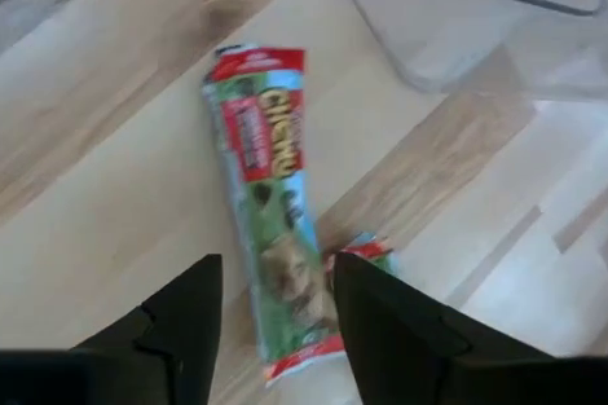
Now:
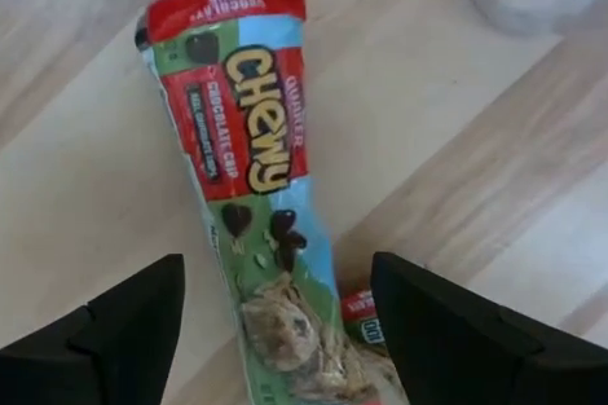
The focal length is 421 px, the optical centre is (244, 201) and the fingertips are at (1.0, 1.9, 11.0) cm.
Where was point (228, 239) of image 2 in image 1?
[256, 207]
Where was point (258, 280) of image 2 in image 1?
[273, 235]
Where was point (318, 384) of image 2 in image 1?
[308, 313]
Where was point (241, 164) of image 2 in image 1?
[268, 158]
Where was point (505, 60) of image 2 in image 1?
[412, 108]
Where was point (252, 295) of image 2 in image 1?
[269, 246]
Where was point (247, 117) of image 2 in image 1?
[271, 129]
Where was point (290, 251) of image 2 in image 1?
[292, 219]
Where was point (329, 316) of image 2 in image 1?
[315, 266]
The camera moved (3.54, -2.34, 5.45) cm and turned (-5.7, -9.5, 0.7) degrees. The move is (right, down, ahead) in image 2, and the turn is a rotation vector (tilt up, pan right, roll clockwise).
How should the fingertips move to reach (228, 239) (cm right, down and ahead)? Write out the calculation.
Match in image 1: (256, 207)
Lens distortion: small
Without the rotation = (256, 207) rotated by (5.7, 9.5, -0.7) degrees = (327, 164)
Disparity in x = 327 - 228 = 99 px
Pixels from centre = 327 - 244 = 83 px
Depth = (focal length × move right - pixels from centre × move ahead) / disparity = (421 × 3.54 - 83 × 5.45) / 99 = (1490.34 - 452.35) / 99 = 1037.99 / 99 = 10.5 cm
Right of the camera = (x - centre x) × depth / focal length = (228 - 244) × 10.5 / 421 = -0.4 cm
Down from the camera = (y - centre y) × depth / focal length = (239 - 201) × 10.5 / 421 = 0.9 cm
From the fingertips = (right, down, depth) - fingertips = (-0.4, 0.9, 10.5) - (1.0, 1.9, 11.0) = (-1.4, -1.0, -0.5) cm
Is that point where the fingertips would close? maybe
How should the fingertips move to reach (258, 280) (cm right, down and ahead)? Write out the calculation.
Match in image 1: (273, 235)
Lens distortion: small
Without the rotation = (273, 235) rotated by (5.7, 9.5, -0.7) degrees = (345, 192)
Disparity in y = 192 - 280 = -88 px
Pixels from centre = 192 - 201 = -9 px
Depth = (focal length × move down - pixels from centre × move ahead) / disparity = (421 × (-2.34) - (-9) × 5.45) / (-88) = (-985.14 - (-49.05)) / (-88) = -936.09 / (-88) = 10.6 cm
Right of the camera = (x - centre x) × depth / focal length = (258 - 244) × 10.6 / 421 = 0.4 cm
Down from the camera = (y - centre y) × depth / focal length = (280 - 201) × 10.6 / 421 = 2.0 cm
From the fingertips = (right, down, depth) - fingertips = (0.4, 2.0, 10.6) - (1.0, 1.9, 11.0) = (-0.6, 0.1, -0.4) cm
Is that point where the fingertips would close? yes
